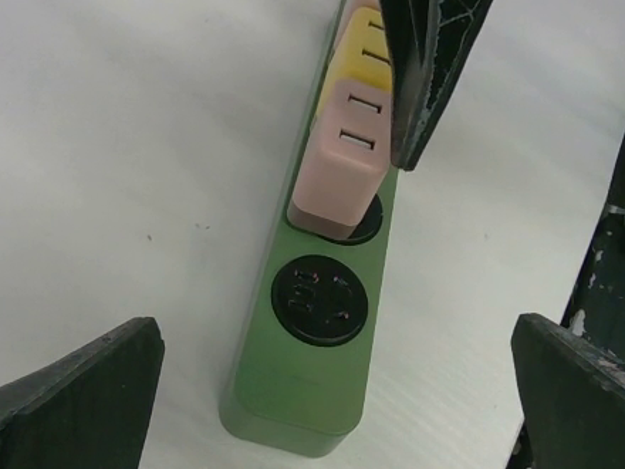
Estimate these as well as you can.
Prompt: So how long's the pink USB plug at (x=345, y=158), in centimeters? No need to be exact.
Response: around 6 cm

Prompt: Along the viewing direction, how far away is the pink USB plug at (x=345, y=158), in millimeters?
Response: around 202 mm

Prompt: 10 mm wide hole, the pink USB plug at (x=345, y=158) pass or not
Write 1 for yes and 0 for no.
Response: 0

